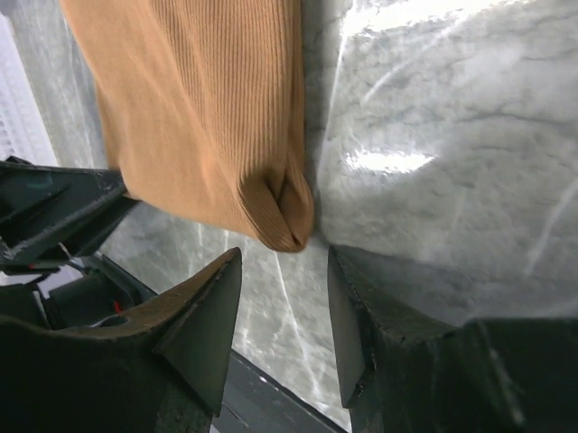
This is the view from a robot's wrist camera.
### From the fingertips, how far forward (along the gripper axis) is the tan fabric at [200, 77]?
4.3 centimetres

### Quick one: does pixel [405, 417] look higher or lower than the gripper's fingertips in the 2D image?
lower

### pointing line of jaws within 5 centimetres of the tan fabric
no

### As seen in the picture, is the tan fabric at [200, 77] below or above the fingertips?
above

